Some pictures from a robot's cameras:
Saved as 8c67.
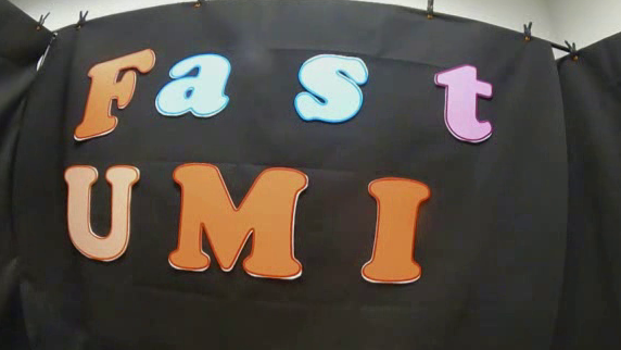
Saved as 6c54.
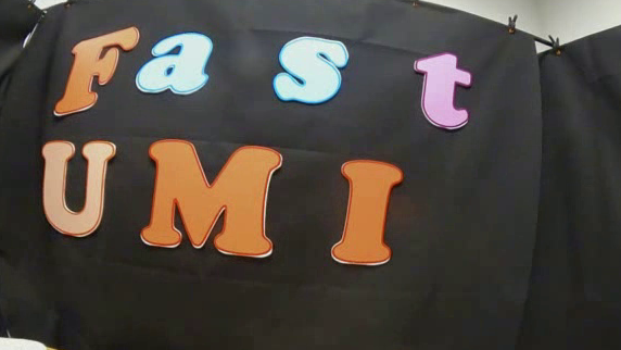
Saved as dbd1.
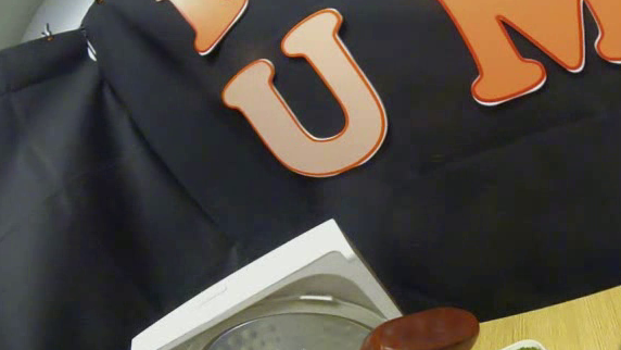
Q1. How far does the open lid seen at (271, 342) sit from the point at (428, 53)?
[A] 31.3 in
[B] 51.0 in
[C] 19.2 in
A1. [C] 19.2 in

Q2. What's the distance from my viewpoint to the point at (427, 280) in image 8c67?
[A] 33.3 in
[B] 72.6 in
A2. [A] 33.3 in

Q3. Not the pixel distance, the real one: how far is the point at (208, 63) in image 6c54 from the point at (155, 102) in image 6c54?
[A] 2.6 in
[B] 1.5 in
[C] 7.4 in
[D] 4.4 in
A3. [C] 7.4 in

